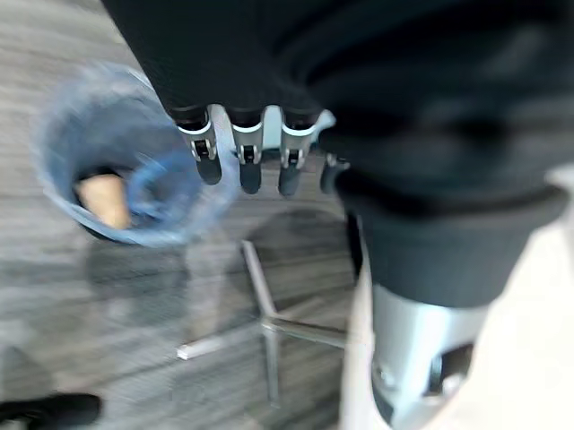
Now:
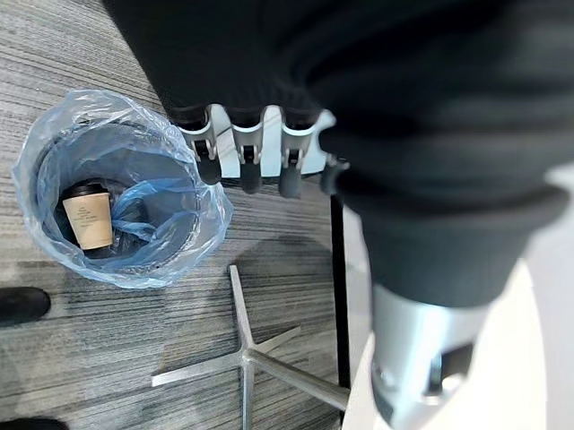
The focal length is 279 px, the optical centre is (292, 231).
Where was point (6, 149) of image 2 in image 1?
[20, 143]
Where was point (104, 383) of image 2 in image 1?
[132, 358]
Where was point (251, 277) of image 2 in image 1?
[266, 250]
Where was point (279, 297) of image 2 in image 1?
[295, 270]
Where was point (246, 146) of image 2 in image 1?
on the gripper
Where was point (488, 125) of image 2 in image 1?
on the gripper
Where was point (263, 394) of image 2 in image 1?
[288, 361]
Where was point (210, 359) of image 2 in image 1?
[233, 332]
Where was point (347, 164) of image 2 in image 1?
on the gripper
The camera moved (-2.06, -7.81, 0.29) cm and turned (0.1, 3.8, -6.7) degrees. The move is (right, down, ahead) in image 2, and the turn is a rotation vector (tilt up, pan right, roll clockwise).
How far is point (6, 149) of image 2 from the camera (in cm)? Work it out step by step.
In image 1: (20, 143)
Lens distortion: small
With the camera's turn undone = (20, 143) rotated by (-0.1, -3.8, 6.7) degrees = (-5, 103)
Shift in y = 103 - 149 = -46 px
Pixels from centre = 103 - 231 = -128 px
Depth = (focal length * move down - pixels from centre * move ahead) / shift = (279 * (-7.81) - (-128) * 0.29) / (-46) = (-2178.99 - (-37.12)) / (-46) = -2141.87 / (-46) = 46.6 cm
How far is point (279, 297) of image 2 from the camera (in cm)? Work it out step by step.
In image 1: (295, 270)
Lens distortion: small
With the camera's turn undone = (295, 270) rotated by (-0.1, -3.8, 6.7) degrees = (272, 270)
Shift in y = 270 - 297 = -27 px
Pixels from centre = 270 - 231 = 39 px
Depth = (focal length * move down - pixels from centre * move ahead) / shift = (279 * (-7.81) - 39 * 0.29) / (-27) = (-2178.99 - 11.31) / (-27) = -2190.3 / (-27) = 81.1 cm
